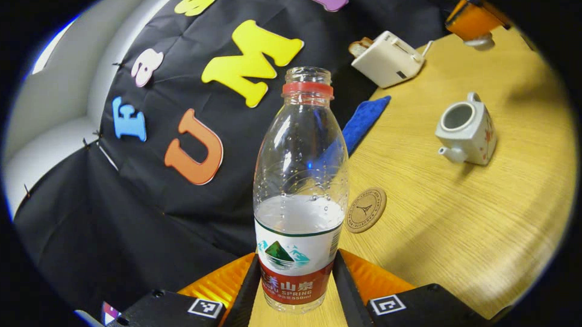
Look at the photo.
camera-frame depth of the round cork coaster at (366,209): 290 millimetres.
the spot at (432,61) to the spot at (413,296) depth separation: 318 millimetres.
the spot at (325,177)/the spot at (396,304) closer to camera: The spot at (396,304).
